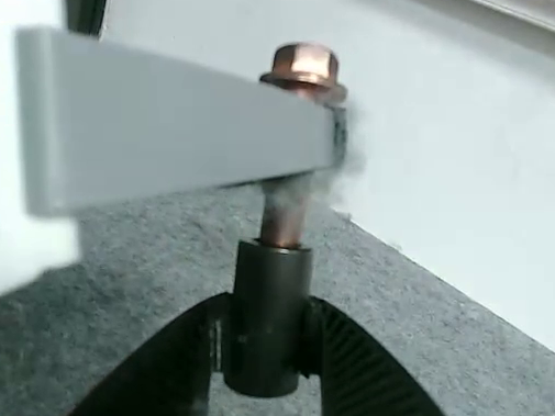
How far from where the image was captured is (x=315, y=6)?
50.2cm

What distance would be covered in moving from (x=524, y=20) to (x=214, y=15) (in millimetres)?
339

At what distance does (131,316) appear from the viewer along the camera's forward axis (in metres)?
0.299

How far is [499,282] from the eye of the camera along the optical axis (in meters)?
0.445

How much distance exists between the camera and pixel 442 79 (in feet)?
1.448

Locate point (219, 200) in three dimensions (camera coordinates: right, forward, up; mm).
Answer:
(-54, 465, 7)

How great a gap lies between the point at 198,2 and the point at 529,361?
512 mm

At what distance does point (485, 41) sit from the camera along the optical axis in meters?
0.415

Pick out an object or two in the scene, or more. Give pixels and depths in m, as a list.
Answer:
- black sleeve (266, 289): 0.119 m

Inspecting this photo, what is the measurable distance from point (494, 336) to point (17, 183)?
16.90 inches

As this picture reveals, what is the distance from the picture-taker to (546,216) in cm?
41.3

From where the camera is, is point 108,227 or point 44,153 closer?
point 44,153

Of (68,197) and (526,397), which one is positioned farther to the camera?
(526,397)

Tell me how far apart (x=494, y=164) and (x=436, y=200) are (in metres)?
0.061

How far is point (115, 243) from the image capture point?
1.172ft

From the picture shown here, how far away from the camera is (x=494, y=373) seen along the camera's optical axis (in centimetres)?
37.1

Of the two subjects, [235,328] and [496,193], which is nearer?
[235,328]

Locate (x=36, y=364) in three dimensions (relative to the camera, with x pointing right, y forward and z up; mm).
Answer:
(-119, 249, -78)
